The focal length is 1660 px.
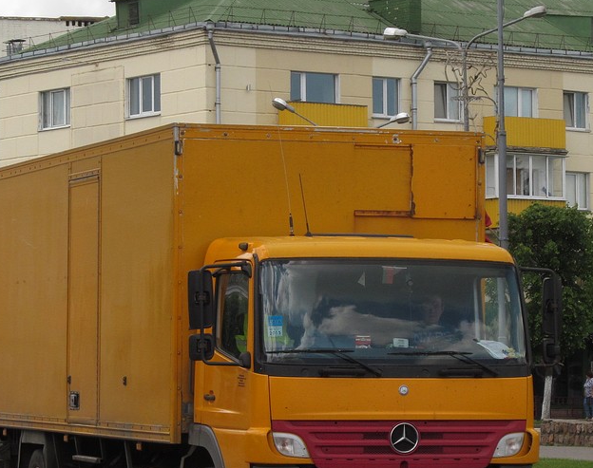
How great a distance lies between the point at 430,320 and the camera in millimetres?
11755

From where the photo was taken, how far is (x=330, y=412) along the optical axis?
37.1 feet

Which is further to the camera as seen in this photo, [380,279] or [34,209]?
[34,209]

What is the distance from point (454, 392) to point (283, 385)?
3.96 feet

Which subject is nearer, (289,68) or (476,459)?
(476,459)

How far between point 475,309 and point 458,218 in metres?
1.52

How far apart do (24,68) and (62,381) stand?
4654 centimetres

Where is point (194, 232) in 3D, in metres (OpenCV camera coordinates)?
(-0.77, -0.01, 12.56)

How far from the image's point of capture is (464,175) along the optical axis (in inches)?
527

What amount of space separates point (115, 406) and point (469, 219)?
10.6ft

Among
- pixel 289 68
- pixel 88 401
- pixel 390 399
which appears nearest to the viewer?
pixel 390 399

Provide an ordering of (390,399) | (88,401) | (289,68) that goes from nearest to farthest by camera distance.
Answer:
(390,399) → (88,401) → (289,68)

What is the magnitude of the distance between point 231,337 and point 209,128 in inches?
71.0

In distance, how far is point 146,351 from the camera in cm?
1287

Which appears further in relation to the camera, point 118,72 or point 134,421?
point 118,72

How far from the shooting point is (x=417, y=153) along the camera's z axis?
13.3 m

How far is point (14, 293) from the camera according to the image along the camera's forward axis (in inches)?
626

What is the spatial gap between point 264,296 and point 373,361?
892mm

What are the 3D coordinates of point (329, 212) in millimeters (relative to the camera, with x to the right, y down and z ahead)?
(254, -169, 12844)

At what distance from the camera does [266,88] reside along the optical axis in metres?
55.5

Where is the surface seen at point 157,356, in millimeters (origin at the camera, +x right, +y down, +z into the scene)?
(-1064, 937, 12664)

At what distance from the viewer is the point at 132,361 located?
13.1 m

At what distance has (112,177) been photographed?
13.7 metres
